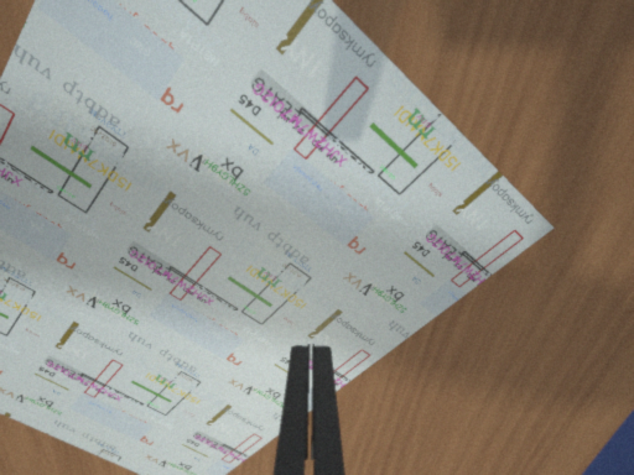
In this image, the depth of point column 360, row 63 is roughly 15 centimetres.
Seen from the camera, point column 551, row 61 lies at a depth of 14 centimetres.
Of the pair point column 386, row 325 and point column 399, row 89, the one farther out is point column 386, row 325.
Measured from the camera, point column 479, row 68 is 15 centimetres away.
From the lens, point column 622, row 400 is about 23 centimetres away.
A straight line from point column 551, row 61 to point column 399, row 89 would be 5 centimetres long.
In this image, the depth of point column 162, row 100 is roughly 15 centimetres.
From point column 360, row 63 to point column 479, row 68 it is 4 centimetres.
